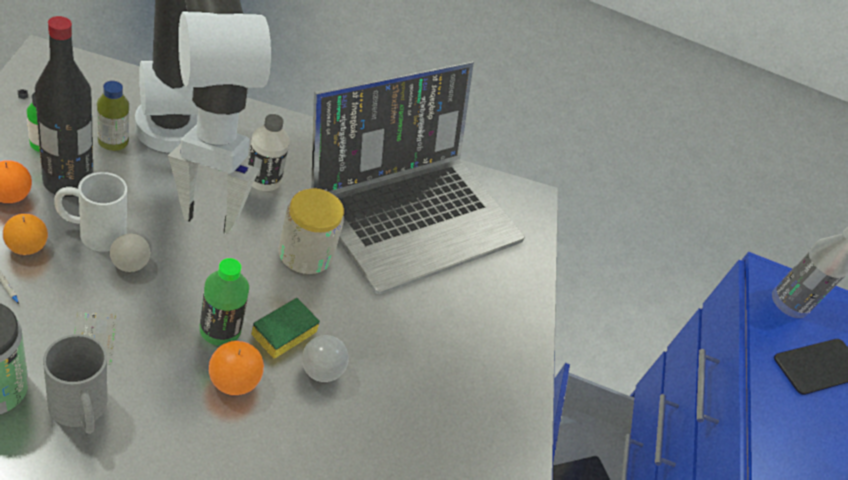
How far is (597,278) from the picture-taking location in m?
2.500

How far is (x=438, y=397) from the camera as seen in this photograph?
127.6cm

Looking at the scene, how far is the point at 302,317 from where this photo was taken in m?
1.272

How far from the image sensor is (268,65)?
1.026 m

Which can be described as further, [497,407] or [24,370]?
[497,407]

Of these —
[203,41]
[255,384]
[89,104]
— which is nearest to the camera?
[203,41]

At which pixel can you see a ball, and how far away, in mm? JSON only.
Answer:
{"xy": [325, 358], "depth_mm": 1197}

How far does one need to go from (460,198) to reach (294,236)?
1.227 feet

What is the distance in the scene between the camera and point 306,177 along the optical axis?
1.510 m

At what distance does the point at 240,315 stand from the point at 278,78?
1.652 metres

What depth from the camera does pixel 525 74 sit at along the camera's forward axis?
3104mm

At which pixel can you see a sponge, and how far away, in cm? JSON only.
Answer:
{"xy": [285, 327], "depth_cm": 125.2}

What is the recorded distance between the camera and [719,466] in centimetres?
130.9

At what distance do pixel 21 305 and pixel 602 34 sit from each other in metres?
2.741

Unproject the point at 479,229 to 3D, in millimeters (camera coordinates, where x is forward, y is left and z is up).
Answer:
(1520, -99, 19)

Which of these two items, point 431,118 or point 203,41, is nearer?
point 203,41

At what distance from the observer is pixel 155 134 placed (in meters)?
1.434

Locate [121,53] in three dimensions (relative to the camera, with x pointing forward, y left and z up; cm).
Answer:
(260.4, 92.2, 56.8)

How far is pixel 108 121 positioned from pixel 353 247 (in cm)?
44.5
